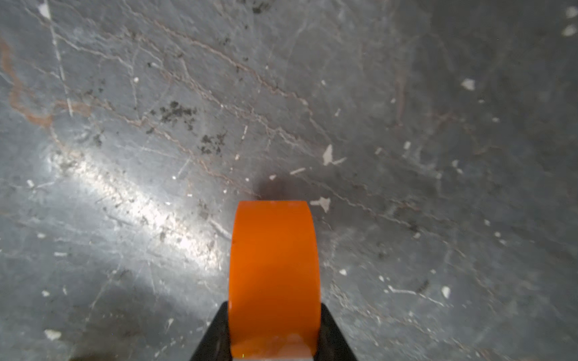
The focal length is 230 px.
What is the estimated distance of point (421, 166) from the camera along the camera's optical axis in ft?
0.415

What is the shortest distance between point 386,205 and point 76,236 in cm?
16.3

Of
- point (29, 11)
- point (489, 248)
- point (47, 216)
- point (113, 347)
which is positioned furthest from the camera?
point (489, 248)

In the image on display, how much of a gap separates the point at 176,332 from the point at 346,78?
0.163m

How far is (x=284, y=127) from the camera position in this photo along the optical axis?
10.8 cm

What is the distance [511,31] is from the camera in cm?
11.4

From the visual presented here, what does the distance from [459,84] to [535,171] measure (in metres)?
0.075

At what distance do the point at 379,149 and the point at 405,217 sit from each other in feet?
0.141

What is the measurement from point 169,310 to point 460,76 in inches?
7.64

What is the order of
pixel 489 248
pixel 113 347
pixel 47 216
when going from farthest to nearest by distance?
1. pixel 489 248
2. pixel 113 347
3. pixel 47 216

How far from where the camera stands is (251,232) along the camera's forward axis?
0.085 meters

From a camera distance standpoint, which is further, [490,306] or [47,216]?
[490,306]

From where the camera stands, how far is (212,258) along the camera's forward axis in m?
0.122

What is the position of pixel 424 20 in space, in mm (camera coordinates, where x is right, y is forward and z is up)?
(60, 106, 66)

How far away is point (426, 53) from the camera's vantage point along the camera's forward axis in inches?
4.32

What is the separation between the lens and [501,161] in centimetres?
13.4

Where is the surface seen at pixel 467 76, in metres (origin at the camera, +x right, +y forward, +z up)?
(0.087, 0.116, 0.047)

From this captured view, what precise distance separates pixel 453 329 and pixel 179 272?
0.196 metres

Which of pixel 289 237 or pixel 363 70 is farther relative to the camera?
pixel 363 70

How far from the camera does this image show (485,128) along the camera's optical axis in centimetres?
12.6

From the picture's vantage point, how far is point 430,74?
0.113 meters

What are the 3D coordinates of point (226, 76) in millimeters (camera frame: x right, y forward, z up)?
(-28, 98, 42)
